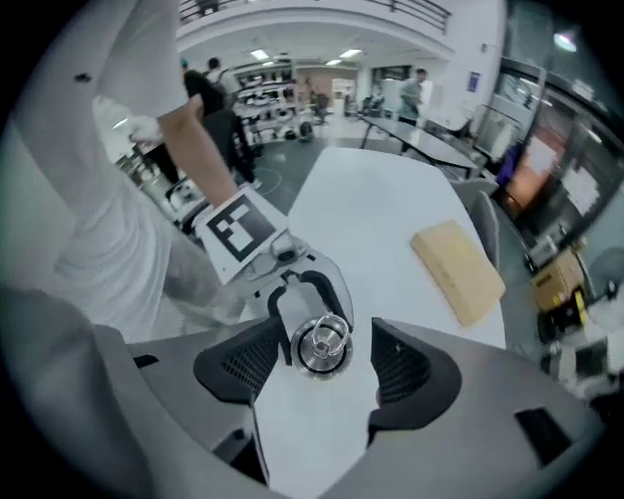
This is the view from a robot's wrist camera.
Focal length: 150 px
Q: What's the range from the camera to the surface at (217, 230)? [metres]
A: 0.135 metres from the camera.
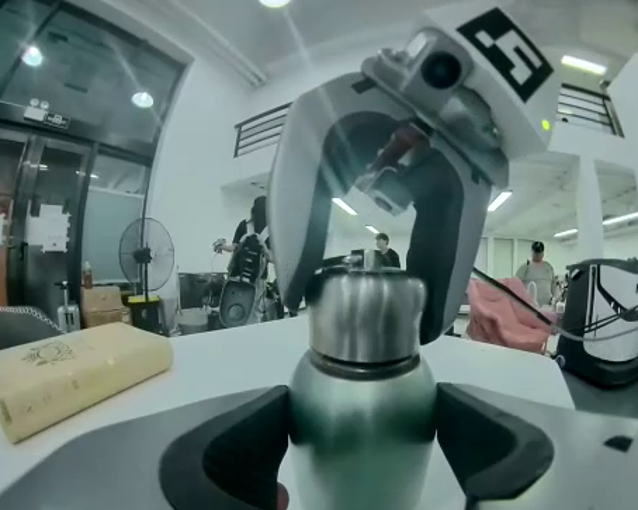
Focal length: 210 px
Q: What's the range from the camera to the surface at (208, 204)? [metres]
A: 3.363 metres from the camera.
